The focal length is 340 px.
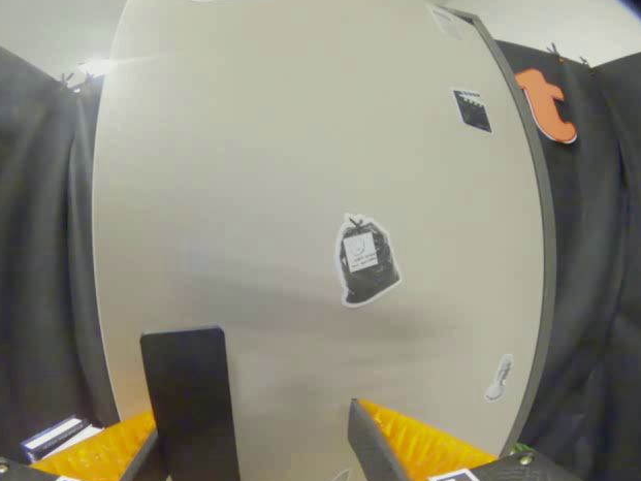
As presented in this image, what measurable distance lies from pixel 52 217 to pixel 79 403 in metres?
0.599

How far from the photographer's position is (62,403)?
1.924 feet

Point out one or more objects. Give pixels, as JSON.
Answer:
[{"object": "shoe cabinet door", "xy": [310, 232]}]

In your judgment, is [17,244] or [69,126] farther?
[69,126]

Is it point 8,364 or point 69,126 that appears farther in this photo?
point 69,126

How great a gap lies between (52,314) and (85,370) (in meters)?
0.207

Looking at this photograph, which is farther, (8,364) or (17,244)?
(17,244)

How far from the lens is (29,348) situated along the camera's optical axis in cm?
53.6

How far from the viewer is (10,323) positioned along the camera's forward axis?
499mm

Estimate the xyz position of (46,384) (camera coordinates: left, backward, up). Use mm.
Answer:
(668, -557, -397)

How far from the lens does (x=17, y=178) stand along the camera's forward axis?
55.7 cm

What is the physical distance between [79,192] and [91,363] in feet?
1.764

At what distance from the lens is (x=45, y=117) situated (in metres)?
0.638

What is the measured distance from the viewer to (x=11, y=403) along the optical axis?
42.7cm

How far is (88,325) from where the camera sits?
699mm

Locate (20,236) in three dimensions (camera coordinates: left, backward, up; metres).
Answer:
(0.698, -0.567, 0.036)

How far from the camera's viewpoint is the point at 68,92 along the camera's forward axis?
0.716 m

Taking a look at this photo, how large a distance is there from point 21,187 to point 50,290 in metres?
0.316
